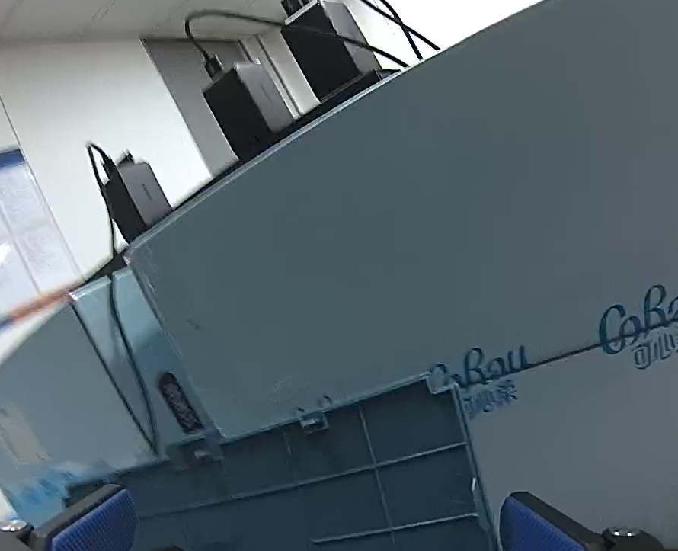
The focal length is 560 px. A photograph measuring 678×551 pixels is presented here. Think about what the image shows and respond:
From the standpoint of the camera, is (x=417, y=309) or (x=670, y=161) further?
(x=417, y=309)

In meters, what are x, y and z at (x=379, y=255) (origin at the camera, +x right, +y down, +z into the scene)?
(0.019, -0.009, 0.261)

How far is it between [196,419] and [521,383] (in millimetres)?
257

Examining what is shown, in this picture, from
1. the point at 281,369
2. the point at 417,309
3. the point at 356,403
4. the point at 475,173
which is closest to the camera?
the point at 356,403

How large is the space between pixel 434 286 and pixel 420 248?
0.060ft

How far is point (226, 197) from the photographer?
290mm

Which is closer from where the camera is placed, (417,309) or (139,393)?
(417,309)

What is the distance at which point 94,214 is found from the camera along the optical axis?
8.516 ft

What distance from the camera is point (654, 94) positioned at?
19.0cm

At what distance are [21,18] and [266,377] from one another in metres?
2.912

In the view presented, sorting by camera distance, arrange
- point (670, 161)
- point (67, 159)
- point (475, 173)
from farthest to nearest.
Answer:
point (67, 159) > point (475, 173) > point (670, 161)

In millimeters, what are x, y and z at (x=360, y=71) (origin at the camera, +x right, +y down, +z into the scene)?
(15, -132, 350)

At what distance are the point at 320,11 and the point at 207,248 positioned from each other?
0.579ft

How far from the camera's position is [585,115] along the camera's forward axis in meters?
0.205

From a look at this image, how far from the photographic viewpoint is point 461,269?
244mm

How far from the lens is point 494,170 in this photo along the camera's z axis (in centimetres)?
22.7

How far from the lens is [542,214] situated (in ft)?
0.731

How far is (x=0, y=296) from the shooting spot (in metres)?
2.058

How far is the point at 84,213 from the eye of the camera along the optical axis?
2.550 m

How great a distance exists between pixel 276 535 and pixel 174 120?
3.471m

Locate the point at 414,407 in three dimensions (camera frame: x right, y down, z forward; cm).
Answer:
(2.1, 3.6, 15.2)

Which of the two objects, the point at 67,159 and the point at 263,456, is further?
the point at 67,159

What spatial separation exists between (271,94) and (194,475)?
0.308 metres
